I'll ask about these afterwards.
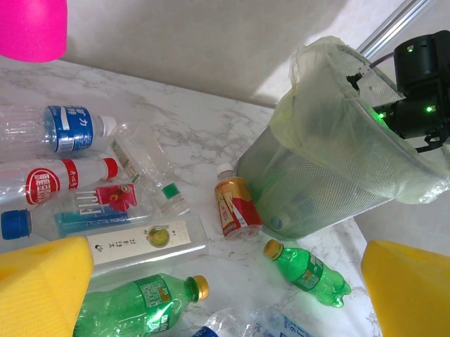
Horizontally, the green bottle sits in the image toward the right.
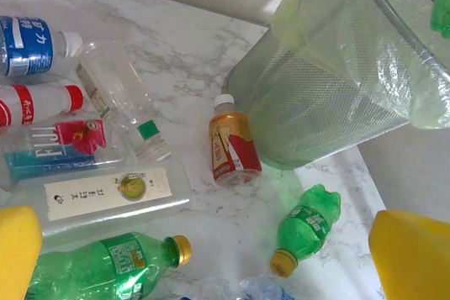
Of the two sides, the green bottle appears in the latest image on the left.
